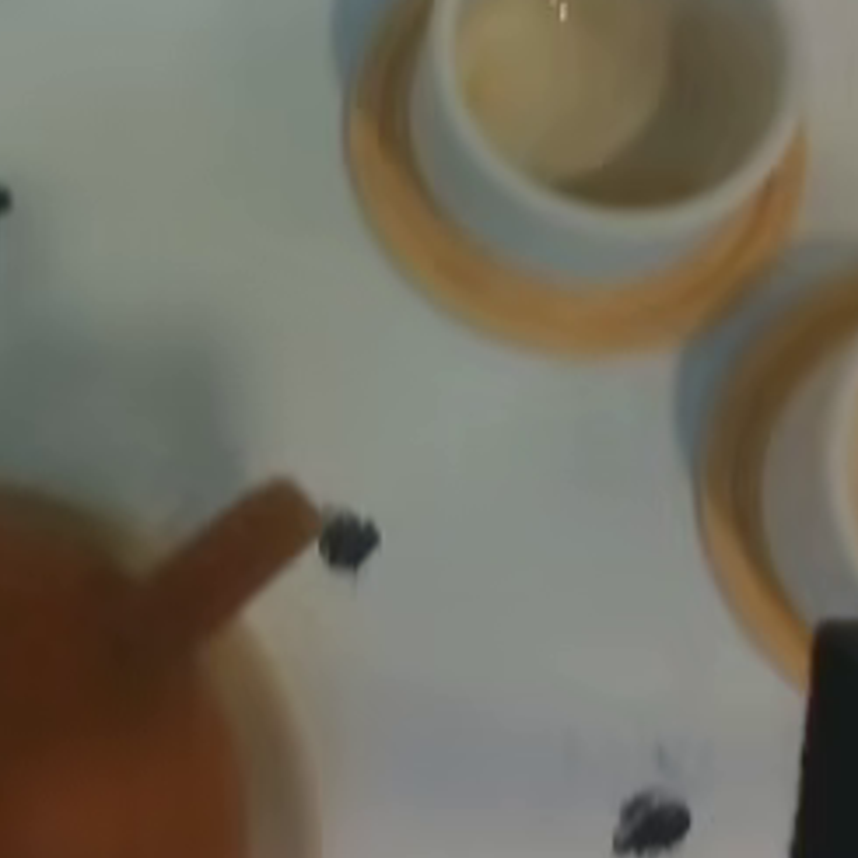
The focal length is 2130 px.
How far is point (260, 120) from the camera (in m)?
0.346
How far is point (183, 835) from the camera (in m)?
0.258
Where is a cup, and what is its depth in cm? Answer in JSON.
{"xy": [611, 50], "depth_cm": 34.3}
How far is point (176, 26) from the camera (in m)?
0.350
